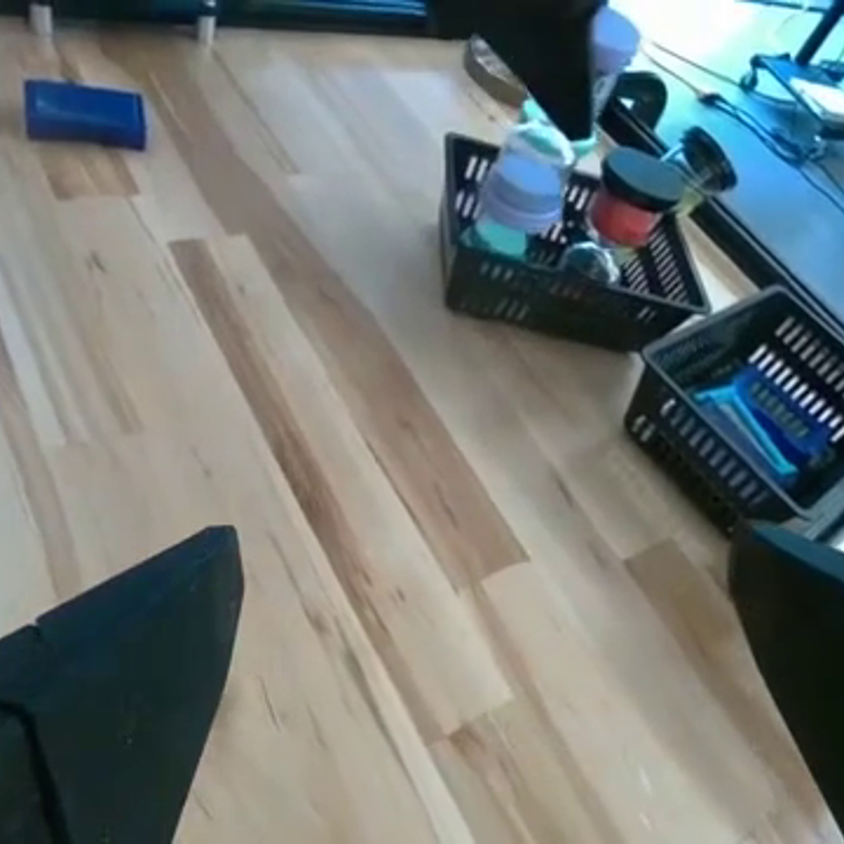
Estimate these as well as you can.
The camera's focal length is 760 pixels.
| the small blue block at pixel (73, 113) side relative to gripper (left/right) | left |
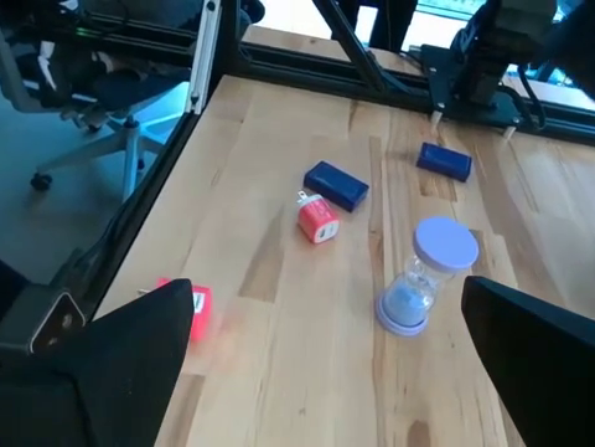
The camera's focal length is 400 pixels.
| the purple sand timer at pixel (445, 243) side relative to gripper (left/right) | right |
